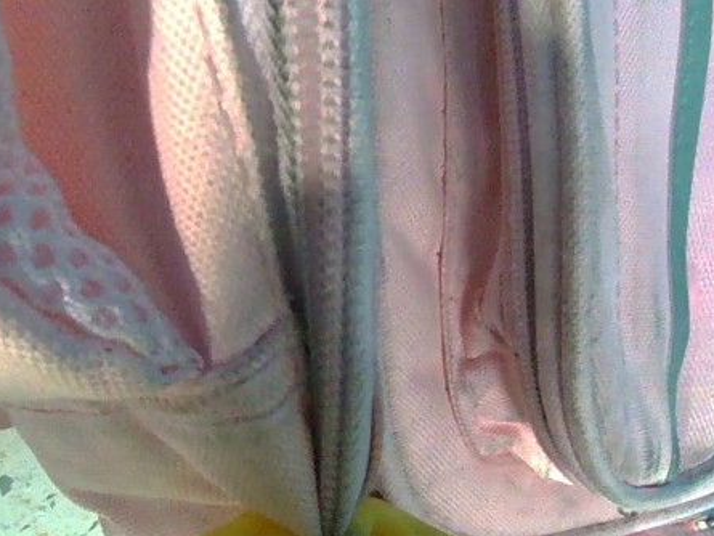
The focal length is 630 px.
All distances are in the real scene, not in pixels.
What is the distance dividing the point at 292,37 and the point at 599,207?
0.191 feet

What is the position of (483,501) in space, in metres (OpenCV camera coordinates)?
(0.025, 0.047, 0.124)

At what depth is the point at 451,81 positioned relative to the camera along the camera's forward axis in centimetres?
10.0

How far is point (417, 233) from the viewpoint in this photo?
0.330 feet

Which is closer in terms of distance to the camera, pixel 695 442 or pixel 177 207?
pixel 177 207

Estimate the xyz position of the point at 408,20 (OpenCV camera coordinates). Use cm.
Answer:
(0.7, -3.6, 9.2)

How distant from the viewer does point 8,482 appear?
0.436ft

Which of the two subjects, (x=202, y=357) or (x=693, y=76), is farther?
(x=693, y=76)

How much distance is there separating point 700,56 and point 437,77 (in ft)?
0.248

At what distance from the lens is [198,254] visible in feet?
0.235

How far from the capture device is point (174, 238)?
7.2 centimetres

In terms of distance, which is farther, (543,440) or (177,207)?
(543,440)

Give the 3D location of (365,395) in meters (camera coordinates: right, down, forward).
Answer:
(0.001, 0.016, 0.076)

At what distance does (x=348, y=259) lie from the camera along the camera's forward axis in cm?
7.2

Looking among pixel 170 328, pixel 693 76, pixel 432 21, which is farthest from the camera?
pixel 693 76

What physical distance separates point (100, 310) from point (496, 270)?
0.068 m

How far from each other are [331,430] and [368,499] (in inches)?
0.68

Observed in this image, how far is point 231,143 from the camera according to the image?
68 millimetres

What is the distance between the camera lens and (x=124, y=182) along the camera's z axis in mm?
72

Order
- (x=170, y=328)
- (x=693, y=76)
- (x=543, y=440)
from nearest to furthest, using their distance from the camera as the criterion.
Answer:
1. (x=170, y=328)
2. (x=543, y=440)
3. (x=693, y=76)

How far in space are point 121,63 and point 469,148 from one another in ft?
0.182

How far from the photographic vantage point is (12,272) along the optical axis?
0.059 metres

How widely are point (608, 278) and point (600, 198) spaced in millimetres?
14
